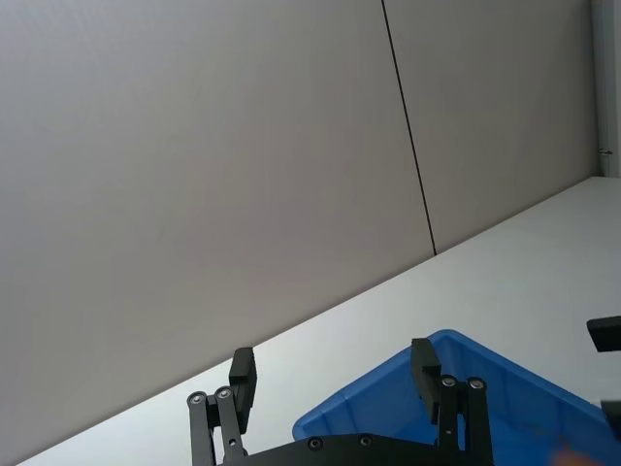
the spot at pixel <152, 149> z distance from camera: 0.448 m
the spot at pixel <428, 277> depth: 0.517 m
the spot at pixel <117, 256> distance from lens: 0.458 m
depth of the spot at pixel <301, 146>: 0.509 m
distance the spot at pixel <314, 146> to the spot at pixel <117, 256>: 0.285 m
